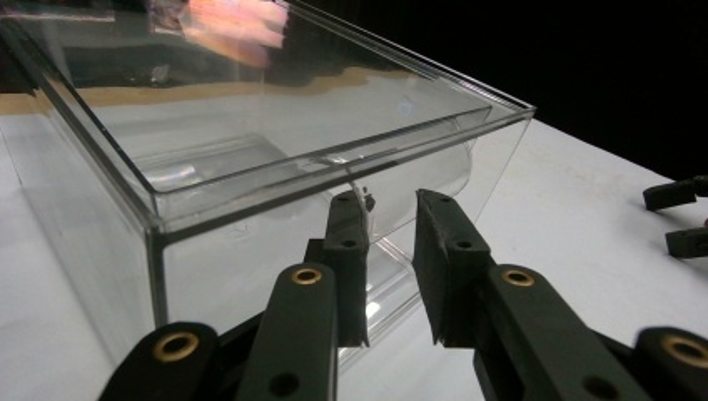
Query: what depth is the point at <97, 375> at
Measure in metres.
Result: roughly 0.135 metres
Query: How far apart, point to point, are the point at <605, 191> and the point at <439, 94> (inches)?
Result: roughly 12.5 inches
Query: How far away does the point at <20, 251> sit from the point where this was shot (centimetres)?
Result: roughly 16.9 centimetres
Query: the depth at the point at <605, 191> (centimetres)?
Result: roughly 39.5 centimetres
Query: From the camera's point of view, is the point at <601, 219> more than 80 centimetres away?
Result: no
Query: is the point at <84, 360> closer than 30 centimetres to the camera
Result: yes
